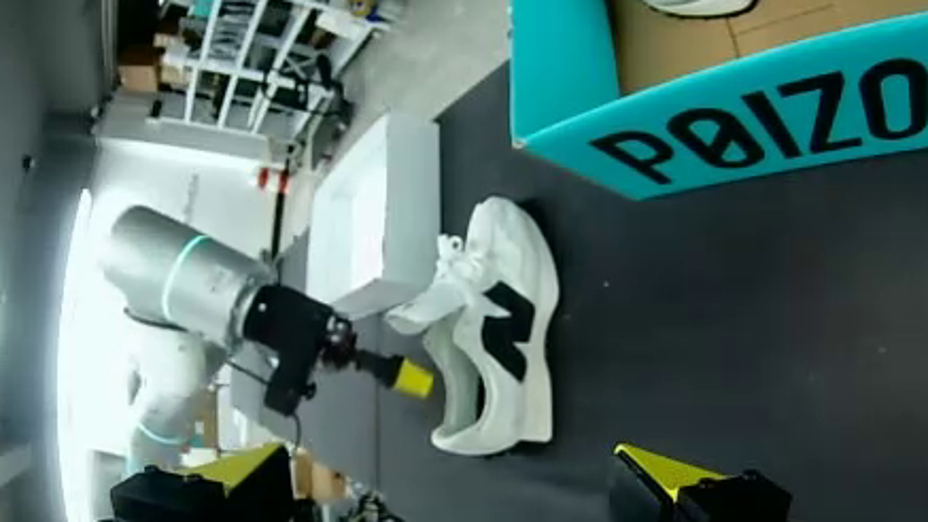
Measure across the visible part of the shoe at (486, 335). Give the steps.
True size ≈ 24.1 cm
Endpoints: (450, 238), (526, 441)
Size in pixels = sqrt((526 - 450)^2 + (441 - 238)^2) = 217 px
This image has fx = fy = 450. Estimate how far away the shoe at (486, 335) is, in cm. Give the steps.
Depth = focal length * true size / size in pixels = 450 * 24.1 / 217 = 50.0 cm
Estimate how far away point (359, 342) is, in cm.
90.9
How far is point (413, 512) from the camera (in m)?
0.688
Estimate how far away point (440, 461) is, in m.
0.636
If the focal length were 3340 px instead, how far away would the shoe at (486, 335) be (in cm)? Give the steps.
Depth = focal length * true size / size in pixels = 3340 * 24.1 / 217 = 370.9 cm
